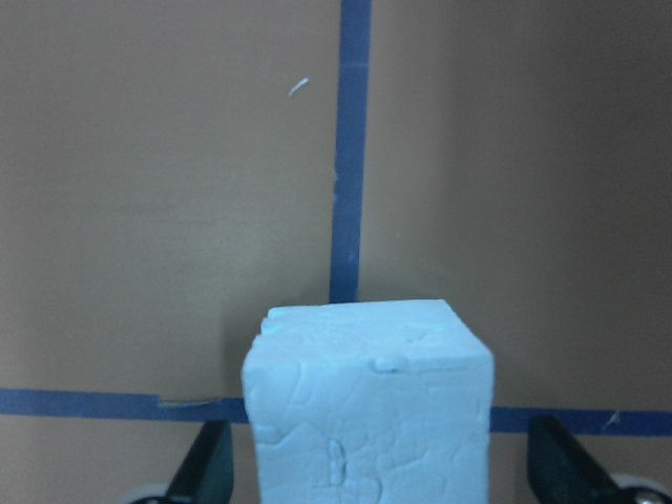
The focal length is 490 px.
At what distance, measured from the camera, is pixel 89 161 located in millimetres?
163

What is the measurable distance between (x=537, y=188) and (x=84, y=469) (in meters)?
0.192

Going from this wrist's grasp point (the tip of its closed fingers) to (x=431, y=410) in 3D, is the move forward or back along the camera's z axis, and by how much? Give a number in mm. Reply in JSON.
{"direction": "back", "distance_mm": 46}

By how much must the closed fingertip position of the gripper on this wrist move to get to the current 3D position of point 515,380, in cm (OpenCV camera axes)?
(5.1, -1.2, 1.6)

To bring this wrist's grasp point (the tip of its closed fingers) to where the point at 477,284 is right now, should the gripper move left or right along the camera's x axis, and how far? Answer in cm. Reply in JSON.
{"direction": "right", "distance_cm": 3.6}

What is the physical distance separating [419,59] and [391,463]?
122mm

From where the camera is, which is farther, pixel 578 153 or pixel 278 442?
pixel 578 153

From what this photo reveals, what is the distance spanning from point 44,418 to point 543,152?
0.200m

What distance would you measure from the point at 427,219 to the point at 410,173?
17mm

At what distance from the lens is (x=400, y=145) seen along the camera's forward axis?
16.3 centimetres

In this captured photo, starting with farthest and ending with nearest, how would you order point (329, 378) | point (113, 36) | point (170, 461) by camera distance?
1. point (170, 461)
2. point (113, 36)
3. point (329, 378)

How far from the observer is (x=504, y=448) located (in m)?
0.180

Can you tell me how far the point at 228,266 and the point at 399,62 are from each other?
0.089 meters

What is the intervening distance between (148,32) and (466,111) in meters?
0.107

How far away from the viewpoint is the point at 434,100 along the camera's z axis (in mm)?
161

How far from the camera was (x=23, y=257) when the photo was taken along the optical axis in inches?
6.62

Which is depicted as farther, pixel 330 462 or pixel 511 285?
pixel 511 285

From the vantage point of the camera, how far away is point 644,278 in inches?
6.71

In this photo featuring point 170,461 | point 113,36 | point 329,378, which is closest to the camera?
point 329,378

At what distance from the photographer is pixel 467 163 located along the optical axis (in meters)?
0.164

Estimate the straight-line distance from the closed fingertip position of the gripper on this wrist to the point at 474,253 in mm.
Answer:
68

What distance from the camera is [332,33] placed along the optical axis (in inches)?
6.21

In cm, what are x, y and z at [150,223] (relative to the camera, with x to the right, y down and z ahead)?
(-6.4, -1.1, 16.7)

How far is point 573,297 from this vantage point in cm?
17.1

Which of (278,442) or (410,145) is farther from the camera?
(410,145)

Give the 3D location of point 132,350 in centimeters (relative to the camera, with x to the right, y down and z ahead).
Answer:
(-7.3, 3.4, 17.3)

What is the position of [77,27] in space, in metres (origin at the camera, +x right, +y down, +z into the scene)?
(-0.085, -0.073, 0.157)
